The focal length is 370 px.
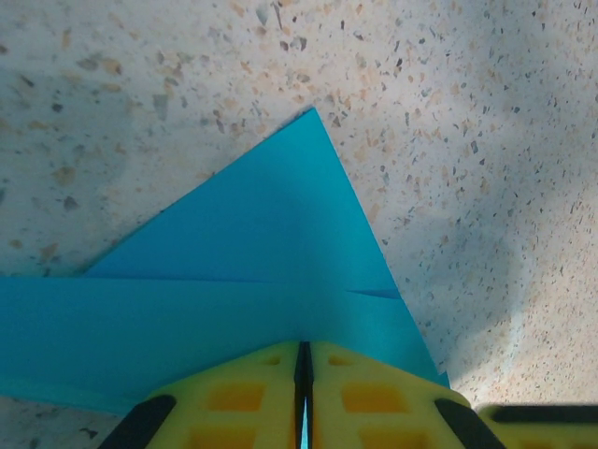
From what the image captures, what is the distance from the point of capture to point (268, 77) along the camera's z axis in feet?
0.245

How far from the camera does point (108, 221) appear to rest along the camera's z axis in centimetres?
6.3

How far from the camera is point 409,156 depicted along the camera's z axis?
0.340 ft

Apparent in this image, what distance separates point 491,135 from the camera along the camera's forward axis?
0.412 ft

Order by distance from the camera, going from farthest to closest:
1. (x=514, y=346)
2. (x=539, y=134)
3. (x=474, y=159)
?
(x=514, y=346) → (x=539, y=134) → (x=474, y=159)

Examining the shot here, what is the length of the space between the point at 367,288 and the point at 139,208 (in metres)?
0.062

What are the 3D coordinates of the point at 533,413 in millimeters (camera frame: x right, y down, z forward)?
(65, 53, 100)

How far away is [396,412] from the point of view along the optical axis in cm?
6.2

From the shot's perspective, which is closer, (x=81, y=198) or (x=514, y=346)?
(x=81, y=198)

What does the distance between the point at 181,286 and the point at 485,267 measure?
119 millimetres

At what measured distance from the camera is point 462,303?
0.136 m

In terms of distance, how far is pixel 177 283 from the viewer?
0.068 meters

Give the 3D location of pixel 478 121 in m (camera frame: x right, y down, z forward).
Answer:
(0.060, -0.034, 0.120)

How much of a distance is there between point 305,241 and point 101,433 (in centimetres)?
5.6

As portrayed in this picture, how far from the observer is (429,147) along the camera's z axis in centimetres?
10.8

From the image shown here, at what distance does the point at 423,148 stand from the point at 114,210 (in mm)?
84

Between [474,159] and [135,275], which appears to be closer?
[135,275]

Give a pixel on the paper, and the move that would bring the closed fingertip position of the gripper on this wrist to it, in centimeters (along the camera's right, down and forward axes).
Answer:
(253, 253), offset (-1.1, -2.8, -1.7)
